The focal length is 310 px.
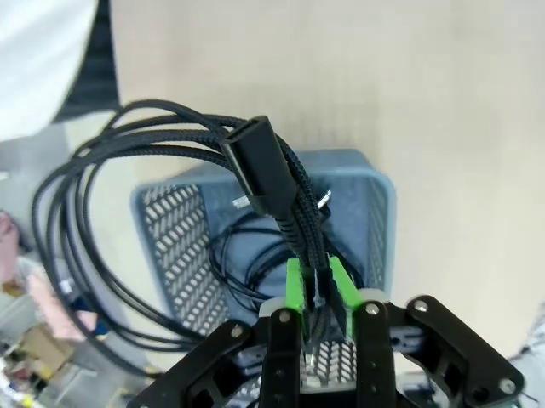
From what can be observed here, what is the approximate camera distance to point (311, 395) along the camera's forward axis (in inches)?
2.98

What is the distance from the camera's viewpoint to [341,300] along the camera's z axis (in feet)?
0.40

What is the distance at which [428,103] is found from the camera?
0.29 m

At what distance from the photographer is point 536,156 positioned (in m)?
0.27

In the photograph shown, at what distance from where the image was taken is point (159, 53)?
0.32 m

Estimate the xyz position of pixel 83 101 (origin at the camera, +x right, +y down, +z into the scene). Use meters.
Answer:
(-0.301, -0.169, 0.399)

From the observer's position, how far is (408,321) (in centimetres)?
10.0

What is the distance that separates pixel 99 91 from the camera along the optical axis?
40.7 cm

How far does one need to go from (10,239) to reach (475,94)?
9.647 feet

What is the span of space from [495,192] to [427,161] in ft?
0.33

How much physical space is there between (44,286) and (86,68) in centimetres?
208.6

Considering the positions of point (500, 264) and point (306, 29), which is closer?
point (306, 29)

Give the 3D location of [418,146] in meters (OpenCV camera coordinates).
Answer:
(0.157, -0.069, 0.308)

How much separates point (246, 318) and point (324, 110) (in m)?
0.31

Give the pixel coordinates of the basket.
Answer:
[379, 213]

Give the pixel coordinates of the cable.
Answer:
[256, 162]

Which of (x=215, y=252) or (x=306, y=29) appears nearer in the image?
(x=306, y=29)

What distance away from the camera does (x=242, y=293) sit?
1.322 feet

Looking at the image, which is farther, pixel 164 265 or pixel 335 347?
pixel 335 347
